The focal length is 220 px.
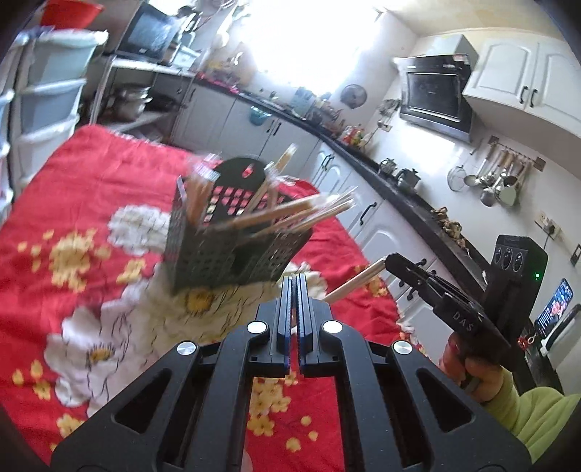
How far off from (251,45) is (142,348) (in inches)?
102.26

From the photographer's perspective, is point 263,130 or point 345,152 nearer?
point 345,152

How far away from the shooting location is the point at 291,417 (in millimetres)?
182

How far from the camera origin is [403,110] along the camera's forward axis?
160.5 centimetres

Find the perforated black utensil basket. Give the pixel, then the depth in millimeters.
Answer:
(232,251), 254 millimeters

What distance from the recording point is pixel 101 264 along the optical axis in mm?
204

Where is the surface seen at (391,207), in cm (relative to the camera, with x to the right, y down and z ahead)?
(41.2, -9.9, 84.4)

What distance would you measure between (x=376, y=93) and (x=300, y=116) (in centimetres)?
96.5

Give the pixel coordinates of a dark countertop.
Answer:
(399, 189)

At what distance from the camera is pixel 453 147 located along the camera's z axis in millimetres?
1147

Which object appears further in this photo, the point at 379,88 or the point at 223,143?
the point at 379,88

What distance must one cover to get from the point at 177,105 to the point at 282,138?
959mm

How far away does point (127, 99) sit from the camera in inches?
31.54

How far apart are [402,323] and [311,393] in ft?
0.974

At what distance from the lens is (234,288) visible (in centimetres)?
28.9

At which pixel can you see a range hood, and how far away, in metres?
(436, 94), 1.131 metres

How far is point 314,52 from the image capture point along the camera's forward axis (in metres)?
1.917

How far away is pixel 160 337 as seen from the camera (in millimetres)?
189

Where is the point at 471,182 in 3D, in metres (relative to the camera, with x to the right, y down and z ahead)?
(1.049, -0.285, 0.959)
